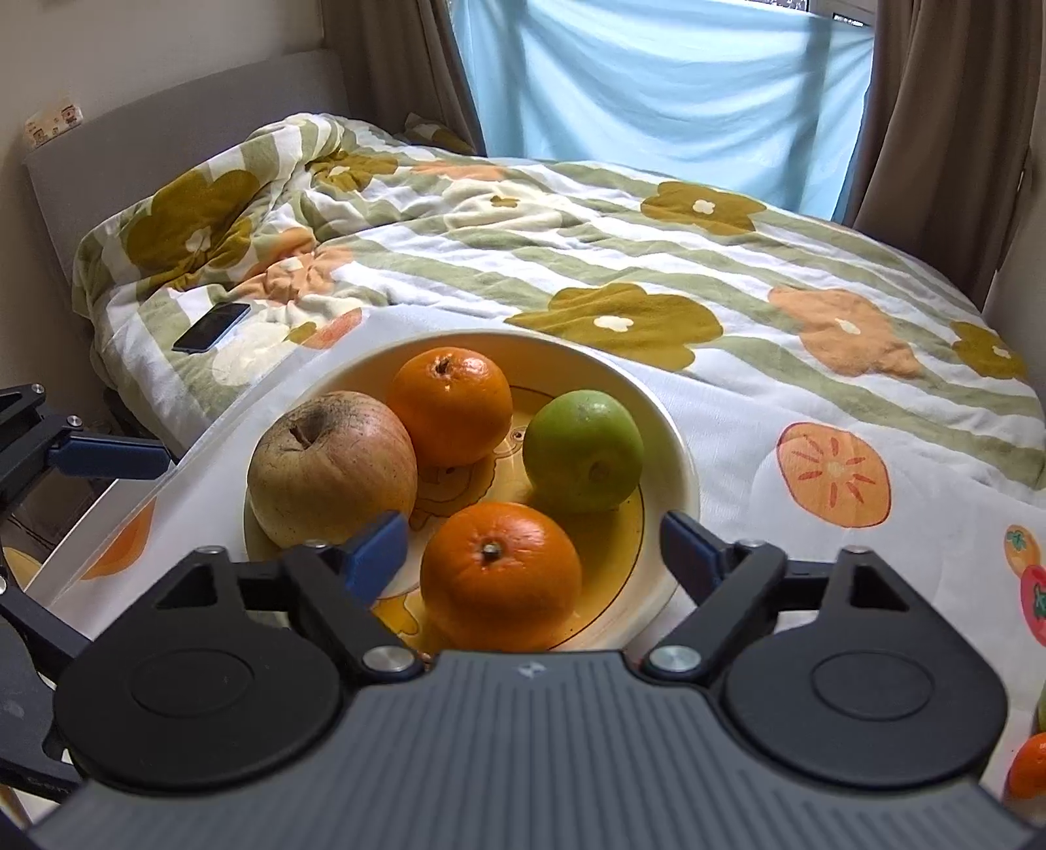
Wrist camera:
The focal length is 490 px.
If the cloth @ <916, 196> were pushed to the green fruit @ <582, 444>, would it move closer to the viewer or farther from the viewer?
closer

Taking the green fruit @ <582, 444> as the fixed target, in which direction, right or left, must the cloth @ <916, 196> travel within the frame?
left

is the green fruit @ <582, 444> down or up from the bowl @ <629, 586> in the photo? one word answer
up

